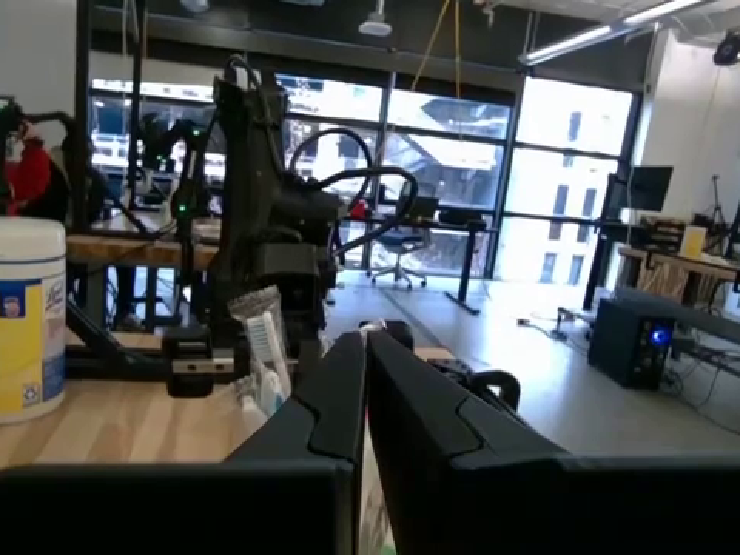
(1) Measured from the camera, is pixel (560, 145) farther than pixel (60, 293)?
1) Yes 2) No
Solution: 1)
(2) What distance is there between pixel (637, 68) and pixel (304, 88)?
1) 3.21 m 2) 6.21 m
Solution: 1)
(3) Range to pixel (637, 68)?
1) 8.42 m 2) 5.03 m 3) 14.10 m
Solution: 2)
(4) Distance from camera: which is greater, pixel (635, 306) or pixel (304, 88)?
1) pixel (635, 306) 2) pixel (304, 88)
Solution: 2)
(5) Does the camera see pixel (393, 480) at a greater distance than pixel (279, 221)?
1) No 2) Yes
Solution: 1)
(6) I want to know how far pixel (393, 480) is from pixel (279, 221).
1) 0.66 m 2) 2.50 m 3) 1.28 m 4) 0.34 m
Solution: 4)
